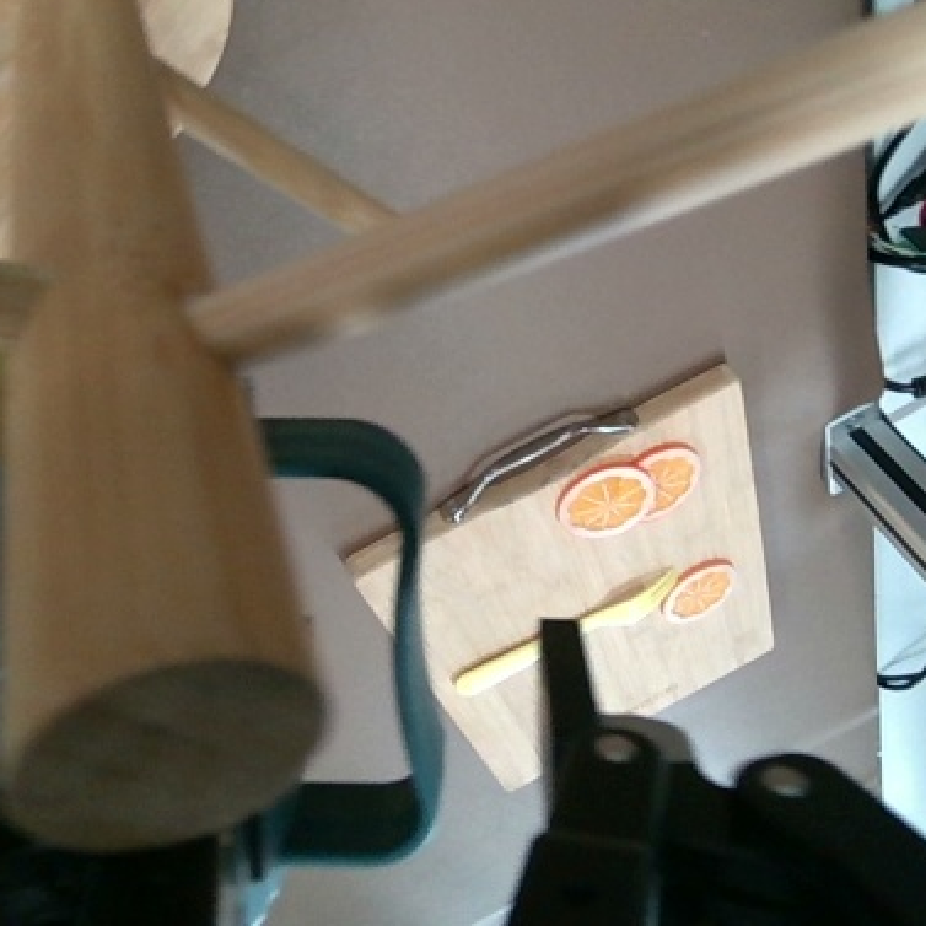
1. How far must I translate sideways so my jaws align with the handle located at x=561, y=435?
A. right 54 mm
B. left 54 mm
A
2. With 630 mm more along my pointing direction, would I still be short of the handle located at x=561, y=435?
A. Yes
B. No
B
